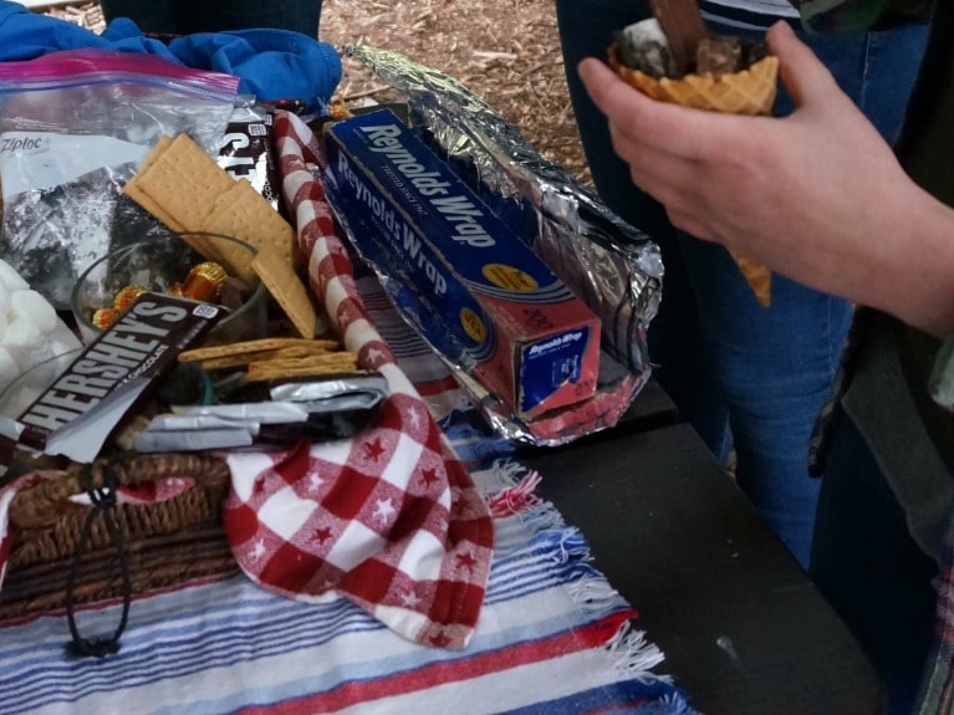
Let me know whether the silver wrapper at (547, 220) is farther from the camera than 200 cm. Write 1 for yes and 0 for no.
0
Camera distance of the red and white checkered napkin at (365, 483)?
82.5 cm
Which is closer to the camera if you compare the s'mores filled cone at (699, 76) and the reynolds wrap box at (460, 267)?
the s'mores filled cone
